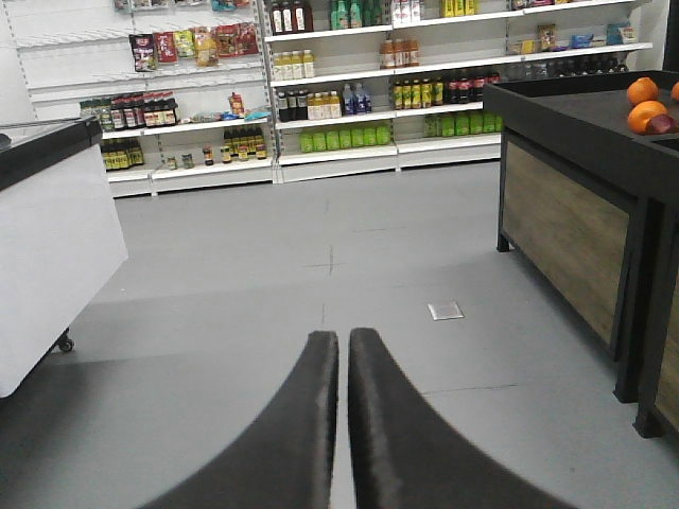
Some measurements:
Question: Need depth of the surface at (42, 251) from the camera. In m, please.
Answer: The depth is 1.407 m.

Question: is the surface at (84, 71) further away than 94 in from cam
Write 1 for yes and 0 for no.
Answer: 1

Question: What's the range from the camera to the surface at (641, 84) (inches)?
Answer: The camera is 68.7 in from the surface at (641, 84).

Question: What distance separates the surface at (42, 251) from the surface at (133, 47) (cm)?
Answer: Just about 304.6 cm.

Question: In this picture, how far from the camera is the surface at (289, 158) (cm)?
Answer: The depth is 407.0 cm.

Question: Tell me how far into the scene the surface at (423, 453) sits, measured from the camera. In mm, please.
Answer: It's 71 mm away.

